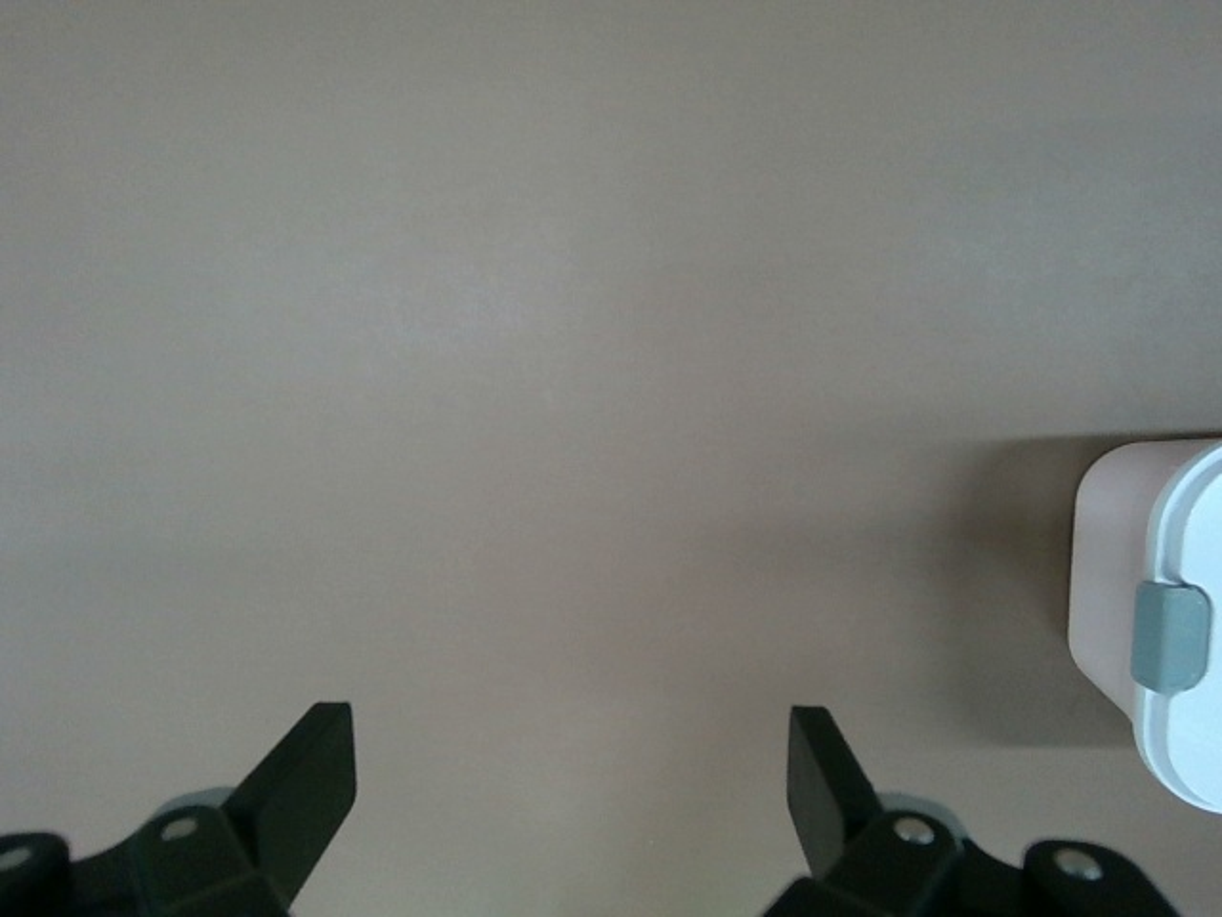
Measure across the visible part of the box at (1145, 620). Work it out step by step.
Physical span: about 20.4 cm
Edge pixels: (1145, 444), (1145, 761)
Span in pixels = 761 - 444 = 317 px
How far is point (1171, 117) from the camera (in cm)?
52.7
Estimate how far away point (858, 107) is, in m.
0.538
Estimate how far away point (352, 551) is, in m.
0.611
